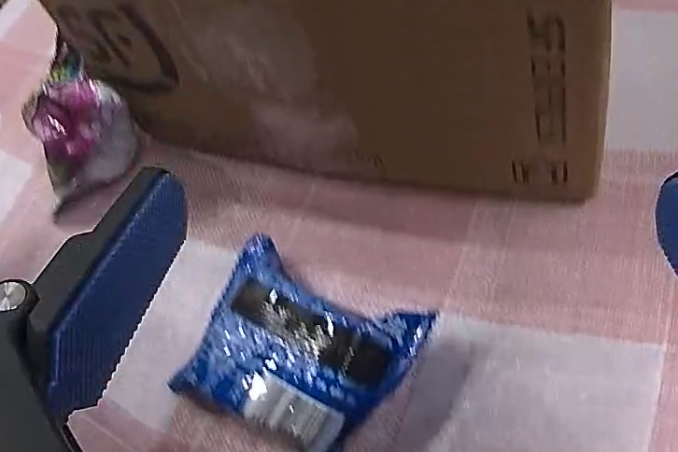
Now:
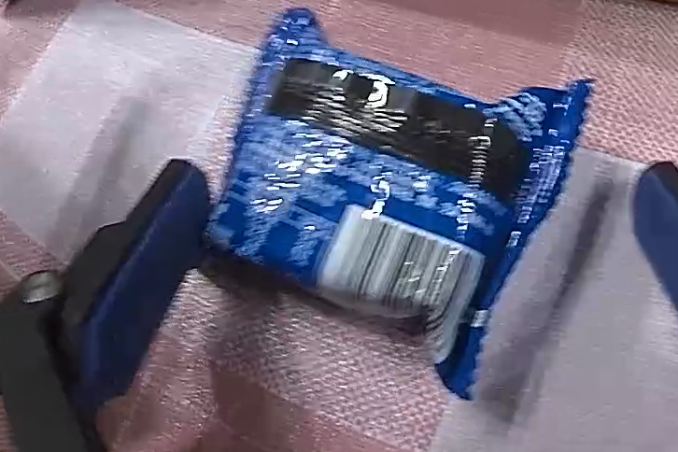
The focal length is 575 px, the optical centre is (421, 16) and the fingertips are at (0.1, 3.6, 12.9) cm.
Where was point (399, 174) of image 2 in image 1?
[297, 360]
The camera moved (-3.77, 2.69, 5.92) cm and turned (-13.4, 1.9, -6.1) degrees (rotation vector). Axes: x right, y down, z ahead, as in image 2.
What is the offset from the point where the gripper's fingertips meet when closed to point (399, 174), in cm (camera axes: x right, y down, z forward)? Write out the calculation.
Match in image 1: (297, 360)
Lens distortion: too large to triangulate
Estimated depth ≈ 10.3 cm
Right of the camera = (x - centre x) * depth / focal length = (399 - 421) * 10.3 / 575 = -0.4 cm
Down from the camera = (y - centre y) * depth / focal length = (174 - 16) * 10.3 / 575 = 2.8 cm
Offset = (right, down, depth) - fingertips = (-0.4, 2.8, 10.3) - (0.1, 3.6, 12.9) = (-0.5, -0.8, -2.6) cm
Between the fingers? maybe
